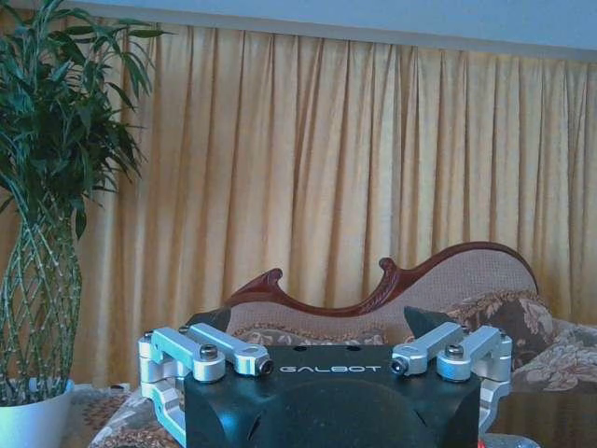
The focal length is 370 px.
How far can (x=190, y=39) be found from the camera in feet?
7.62

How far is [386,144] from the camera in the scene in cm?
238.5

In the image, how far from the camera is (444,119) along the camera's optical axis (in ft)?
8.11

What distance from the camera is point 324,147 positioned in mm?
2386

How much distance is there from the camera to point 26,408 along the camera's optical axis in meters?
1.48

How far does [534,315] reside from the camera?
160.0 centimetres

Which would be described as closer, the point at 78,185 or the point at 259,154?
the point at 78,185

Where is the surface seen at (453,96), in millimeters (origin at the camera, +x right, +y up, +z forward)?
(1046, 900, 2481)

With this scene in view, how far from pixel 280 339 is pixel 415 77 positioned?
6.379ft

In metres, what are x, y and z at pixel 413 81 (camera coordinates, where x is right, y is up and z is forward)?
(0.765, 0.990, 2.454)

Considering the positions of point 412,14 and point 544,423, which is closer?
point 544,423

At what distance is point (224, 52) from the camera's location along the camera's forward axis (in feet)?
7.67

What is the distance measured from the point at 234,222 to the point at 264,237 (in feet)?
0.69

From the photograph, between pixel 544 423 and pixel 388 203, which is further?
pixel 388 203

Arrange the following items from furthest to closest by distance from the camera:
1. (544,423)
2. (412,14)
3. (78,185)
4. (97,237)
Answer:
(97,237)
(412,14)
(78,185)
(544,423)

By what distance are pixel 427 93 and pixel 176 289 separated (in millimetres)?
2080

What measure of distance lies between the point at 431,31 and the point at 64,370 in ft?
8.55

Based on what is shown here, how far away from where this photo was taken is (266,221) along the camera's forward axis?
2.36 metres

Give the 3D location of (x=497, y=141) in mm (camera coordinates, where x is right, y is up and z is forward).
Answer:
(1350, 599, 2491)

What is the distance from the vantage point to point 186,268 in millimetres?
2309

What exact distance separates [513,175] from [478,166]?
0.25m

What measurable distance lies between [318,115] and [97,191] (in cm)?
144.7

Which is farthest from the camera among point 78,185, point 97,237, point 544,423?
point 97,237
